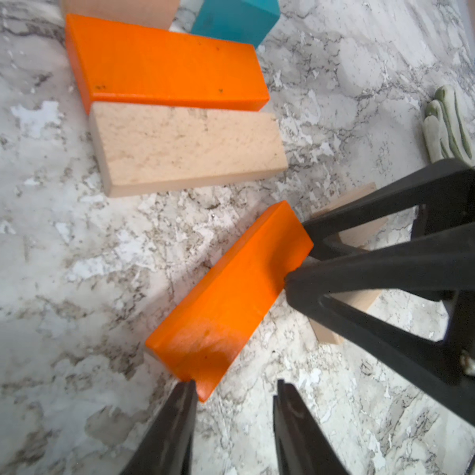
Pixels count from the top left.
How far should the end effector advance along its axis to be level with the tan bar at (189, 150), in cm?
5.2 cm
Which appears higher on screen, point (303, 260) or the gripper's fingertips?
point (303, 260)
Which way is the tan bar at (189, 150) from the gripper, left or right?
left
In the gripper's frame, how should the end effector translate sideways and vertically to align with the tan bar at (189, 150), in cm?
1.7 cm left, 6.9 cm up
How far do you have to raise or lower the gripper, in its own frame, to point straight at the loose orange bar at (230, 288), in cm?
2.4 cm up
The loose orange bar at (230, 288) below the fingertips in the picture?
no
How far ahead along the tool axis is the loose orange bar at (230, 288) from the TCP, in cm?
2.5 cm
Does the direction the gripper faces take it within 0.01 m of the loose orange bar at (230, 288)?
no
